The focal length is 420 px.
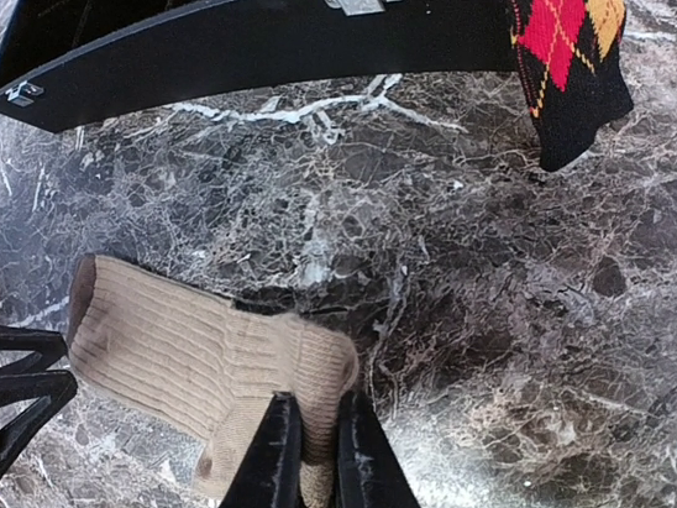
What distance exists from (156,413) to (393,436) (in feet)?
0.444

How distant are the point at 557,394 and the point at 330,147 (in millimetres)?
155

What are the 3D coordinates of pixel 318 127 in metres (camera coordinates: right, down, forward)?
(-0.010, -0.064, 0.208)

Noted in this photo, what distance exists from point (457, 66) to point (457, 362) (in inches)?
5.32

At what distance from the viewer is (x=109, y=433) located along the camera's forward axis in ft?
0.763

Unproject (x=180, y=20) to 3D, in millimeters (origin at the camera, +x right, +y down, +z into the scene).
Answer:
(-66, -101, 155)

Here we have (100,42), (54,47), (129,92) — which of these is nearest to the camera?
(100,42)

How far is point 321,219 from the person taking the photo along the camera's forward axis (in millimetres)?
201

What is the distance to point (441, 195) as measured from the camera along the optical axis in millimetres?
183

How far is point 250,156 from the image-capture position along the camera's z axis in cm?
21.9

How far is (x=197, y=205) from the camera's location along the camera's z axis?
227mm

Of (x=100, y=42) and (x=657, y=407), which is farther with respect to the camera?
(x=100, y=42)

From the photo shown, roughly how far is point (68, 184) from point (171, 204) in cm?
11.6

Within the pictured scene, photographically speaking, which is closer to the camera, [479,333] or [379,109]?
[479,333]

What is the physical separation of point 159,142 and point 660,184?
0.274 meters

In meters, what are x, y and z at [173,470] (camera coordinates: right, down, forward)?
(-0.096, 0.127, 0.213)

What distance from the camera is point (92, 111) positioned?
0.821ft

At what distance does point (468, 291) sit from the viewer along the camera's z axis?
175 mm

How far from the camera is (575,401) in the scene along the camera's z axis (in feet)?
0.503

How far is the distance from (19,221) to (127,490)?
24.3 cm

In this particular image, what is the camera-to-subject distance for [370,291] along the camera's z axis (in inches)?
7.45

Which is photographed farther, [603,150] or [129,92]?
[129,92]

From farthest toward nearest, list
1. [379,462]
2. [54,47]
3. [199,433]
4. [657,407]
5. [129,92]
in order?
[54,47] > [129,92] > [199,433] > [657,407] > [379,462]
